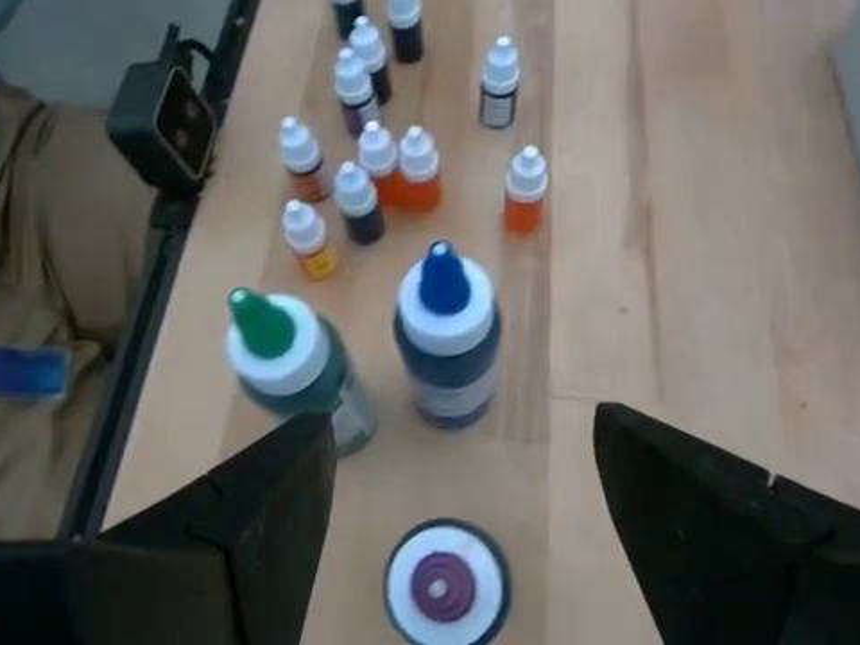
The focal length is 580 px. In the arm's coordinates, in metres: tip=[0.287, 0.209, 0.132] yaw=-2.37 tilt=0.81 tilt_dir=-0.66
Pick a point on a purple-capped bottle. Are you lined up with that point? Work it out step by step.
Purple-capped bottle: pixel (447, 579)
Going straight down, the gripper lands at: (487, 514)
Offset right in the image ≈ -0.007 m
Offset up in the image ≈ -0.026 m
Image right, in the arm's axes = (cos(yaw), sin(yaw)) = (cos(-2.37), sin(-2.37)) = (-0.717, -0.697)
Image up, in the arm's axes = (-sin(yaw), cos(yaw)) = (0.697, -0.717)
Move = offset right × image right + offset up × image up = -0.007 × (-0.717, -0.697) + (-0.026) × (0.697, -0.717) = (-0.013, 0.024) m
Target = tip + move = (0.287, 0.209) + (-0.013, 0.024) = (0.274, 0.233) m
Distance to move = √((-0.013)² + 0.024²) = 0.027 m
Lined up (within 0.02 m)? 0.027 ≥ 0.02, so no
